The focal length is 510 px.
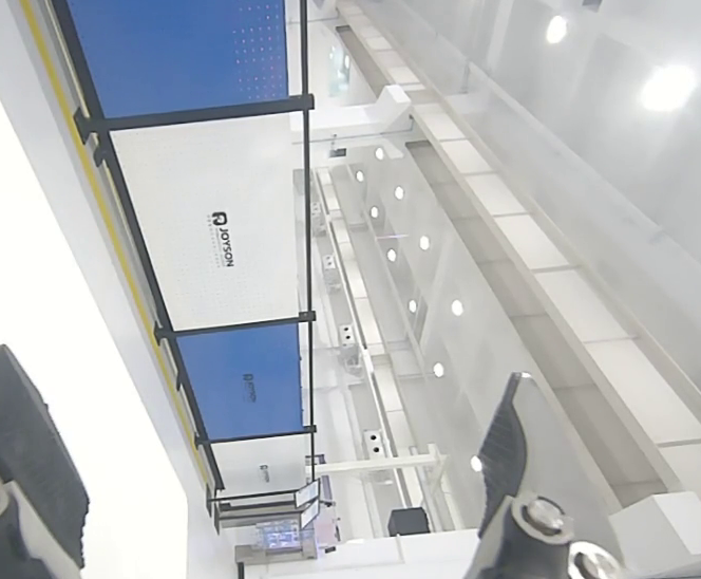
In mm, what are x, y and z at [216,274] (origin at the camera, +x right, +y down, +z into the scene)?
(-784, -87, 2712)

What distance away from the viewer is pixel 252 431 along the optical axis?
3551 mm

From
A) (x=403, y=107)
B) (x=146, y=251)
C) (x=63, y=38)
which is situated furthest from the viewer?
(x=403, y=107)

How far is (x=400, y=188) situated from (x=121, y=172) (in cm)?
704.1

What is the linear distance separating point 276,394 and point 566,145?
5442 mm

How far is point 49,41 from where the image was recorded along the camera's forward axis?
1.919m

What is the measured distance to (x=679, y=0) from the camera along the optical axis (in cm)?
563.0

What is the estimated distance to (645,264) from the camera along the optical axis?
19.557 feet

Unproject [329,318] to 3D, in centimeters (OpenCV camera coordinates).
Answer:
(-36.1, 50.7, 793.2)

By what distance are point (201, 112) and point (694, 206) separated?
5254mm

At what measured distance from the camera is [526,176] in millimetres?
7419

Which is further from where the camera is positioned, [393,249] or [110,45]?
[393,249]

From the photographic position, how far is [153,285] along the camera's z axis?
2.692 meters

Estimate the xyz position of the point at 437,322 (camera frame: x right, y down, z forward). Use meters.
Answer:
(1.315, 0.556, 7.702)

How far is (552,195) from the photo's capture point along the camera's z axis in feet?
23.111

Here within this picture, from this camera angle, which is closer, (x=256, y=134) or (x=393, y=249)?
(x=256, y=134)

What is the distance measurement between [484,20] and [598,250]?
4.097 meters

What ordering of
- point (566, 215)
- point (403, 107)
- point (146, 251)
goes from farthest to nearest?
point (403, 107) > point (566, 215) > point (146, 251)

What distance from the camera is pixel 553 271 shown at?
651.7cm

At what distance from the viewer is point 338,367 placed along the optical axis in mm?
7409

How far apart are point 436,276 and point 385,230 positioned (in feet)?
5.473

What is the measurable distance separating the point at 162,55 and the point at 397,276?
6962 millimetres
